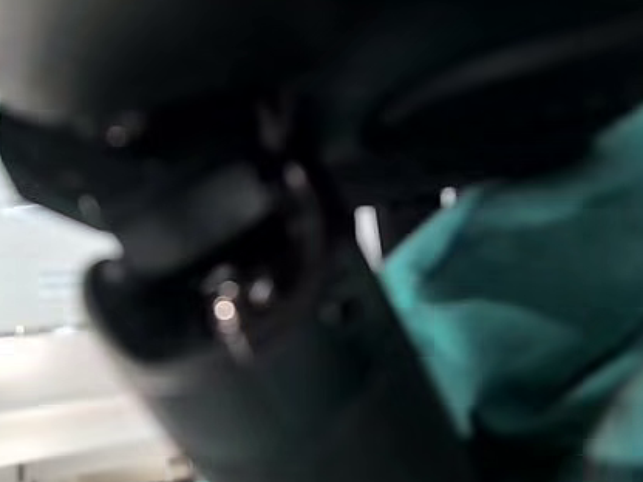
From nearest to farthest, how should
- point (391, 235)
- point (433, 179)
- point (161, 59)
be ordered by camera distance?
point (161, 59)
point (433, 179)
point (391, 235)

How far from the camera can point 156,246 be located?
0.06 m

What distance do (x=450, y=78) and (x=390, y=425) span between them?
47mm

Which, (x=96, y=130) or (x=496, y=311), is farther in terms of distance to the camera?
(x=496, y=311)

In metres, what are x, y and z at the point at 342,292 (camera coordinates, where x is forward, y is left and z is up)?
(0.061, -0.003, -0.007)

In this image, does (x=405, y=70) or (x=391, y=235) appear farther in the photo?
(x=391, y=235)

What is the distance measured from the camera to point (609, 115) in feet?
0.23

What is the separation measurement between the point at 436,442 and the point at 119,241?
0.06 meters

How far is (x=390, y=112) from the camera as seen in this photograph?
6.4cm

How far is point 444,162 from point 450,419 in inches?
1.57

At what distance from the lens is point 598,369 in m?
0.08

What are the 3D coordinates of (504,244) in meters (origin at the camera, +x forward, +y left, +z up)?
(0.082, -0.030, -0.001)

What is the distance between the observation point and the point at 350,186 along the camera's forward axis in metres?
0.07

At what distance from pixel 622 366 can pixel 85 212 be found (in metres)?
0.09

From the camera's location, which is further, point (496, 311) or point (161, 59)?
point (496, 311)

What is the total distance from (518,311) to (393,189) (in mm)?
32

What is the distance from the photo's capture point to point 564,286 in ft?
0.27

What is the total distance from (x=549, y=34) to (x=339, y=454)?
58 millimetres

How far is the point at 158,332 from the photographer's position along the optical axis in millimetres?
62

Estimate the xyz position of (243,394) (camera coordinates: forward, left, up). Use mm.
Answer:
(60, 11, -21)

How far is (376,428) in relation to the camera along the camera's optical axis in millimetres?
65

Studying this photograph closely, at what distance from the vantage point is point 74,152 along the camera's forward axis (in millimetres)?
61

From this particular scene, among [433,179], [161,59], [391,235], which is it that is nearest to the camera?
[161,59]
